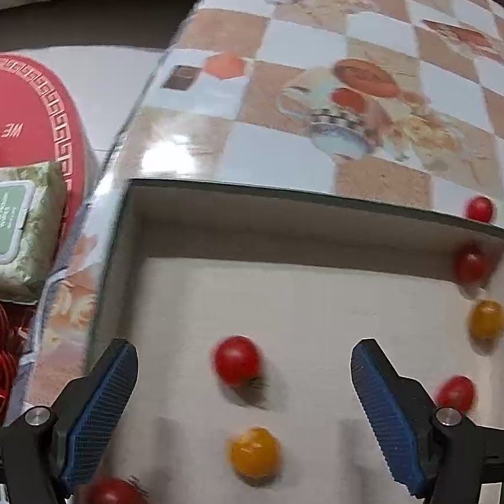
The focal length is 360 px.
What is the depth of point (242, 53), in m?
0.234
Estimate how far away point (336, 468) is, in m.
0.140
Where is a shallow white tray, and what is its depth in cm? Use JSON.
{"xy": [307, 275], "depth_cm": 17.5}
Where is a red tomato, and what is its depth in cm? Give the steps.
Location: (236, 356)
Edge pixels: (226, 338), (248, 382)
Size in the image = √((248 − 226)² + (382 − 338)²) = 49 px
True size ≈ 2.0 cm
Distance = focal length × true size / size in the image = 360 × 2.0 / 49 = 14.7 cm
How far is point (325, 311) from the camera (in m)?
0.169
